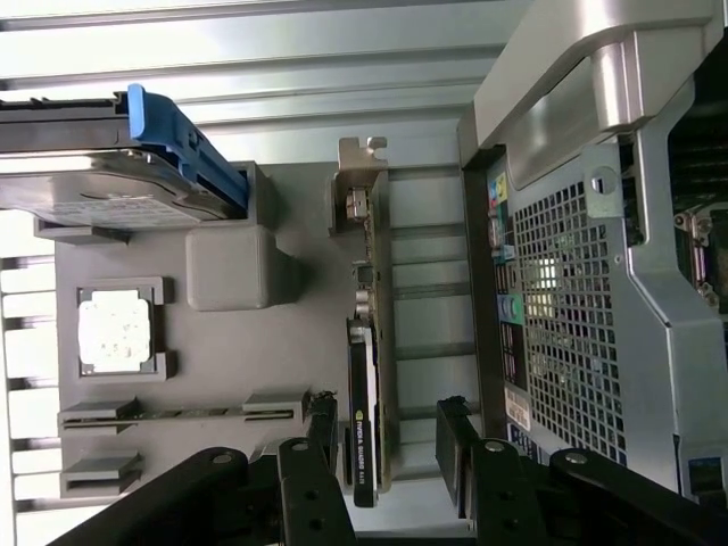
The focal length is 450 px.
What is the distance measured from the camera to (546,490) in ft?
0.304

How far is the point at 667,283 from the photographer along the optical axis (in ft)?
0.459

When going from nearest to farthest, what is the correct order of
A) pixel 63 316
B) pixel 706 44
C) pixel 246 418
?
1. pixel 706 44
2. pixel 246 418
3. pixel 63 316

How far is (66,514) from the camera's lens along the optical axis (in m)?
0.293

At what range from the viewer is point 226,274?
0.150 metres

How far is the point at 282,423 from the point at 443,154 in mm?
200

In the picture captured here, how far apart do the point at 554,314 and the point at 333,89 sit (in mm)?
203

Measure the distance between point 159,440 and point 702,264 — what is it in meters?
0.361

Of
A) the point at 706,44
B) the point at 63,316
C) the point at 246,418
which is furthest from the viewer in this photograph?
the point at 63,316

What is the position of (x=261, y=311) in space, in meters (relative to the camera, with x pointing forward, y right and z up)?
(0.290, -0.066, -0.021)

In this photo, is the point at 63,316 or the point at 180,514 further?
the point at 63,316

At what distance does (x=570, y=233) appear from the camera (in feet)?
0.590

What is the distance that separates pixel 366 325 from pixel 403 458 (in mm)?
125

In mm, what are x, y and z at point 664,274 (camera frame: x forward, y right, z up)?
(143, 97, 1)

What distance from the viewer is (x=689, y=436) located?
0.128 metres

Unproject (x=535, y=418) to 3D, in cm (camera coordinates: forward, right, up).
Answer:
(23.5, 9.1, -7.3)

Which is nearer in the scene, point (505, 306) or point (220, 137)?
point (505, 306)

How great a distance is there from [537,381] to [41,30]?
385 mm

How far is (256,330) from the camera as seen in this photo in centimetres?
28.9

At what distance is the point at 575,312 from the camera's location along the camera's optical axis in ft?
0.600

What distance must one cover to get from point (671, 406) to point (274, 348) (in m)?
0.218

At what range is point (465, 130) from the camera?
267 mm

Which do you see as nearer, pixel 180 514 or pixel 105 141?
pixel 180 514
